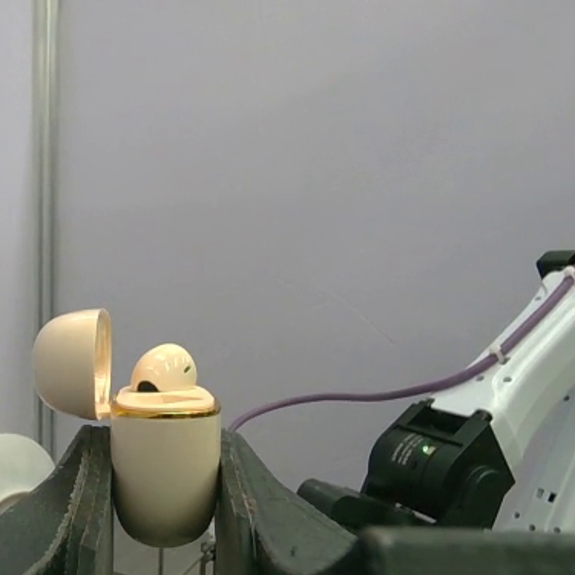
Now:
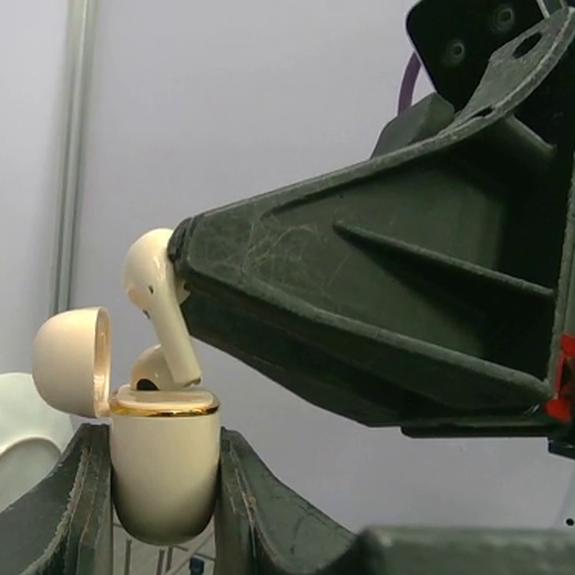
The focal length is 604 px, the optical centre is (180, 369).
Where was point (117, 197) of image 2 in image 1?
[93, 263]
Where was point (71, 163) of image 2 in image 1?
[48, 235]
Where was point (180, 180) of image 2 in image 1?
[149, 243]
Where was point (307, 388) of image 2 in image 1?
moved
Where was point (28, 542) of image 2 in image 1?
on the gripper
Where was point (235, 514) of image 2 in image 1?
on the gripper
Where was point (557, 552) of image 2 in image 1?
on the gripper
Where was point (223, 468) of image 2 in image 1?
on the gripper
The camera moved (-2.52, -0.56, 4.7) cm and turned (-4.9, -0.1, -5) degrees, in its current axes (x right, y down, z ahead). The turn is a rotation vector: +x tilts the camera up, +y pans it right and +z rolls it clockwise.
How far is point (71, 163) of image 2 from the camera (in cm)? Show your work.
In image 1: (48, 235)
Lens distortion: small
With the camera's turn undone = (48, 235) rotated by (4.9, 0.1, 5) degrees = (61, 168)
Parallax in x = 61 - 71 = -10 px
Pixels from centre = 61 - 180 = -119 px
Depth = (focal length * move right - pixels from centre * move ahead) / parallax = (604 * (-2.52) - (-119) * 4.7) / (-10) = (-1522.08 - (-559.3)) / (-10) = -962.78 / (-10) = 96.3 cm
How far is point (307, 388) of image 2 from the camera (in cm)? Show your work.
In image 1: it moved, so can't triangulate
Depth by eye ~ 15.3 cm
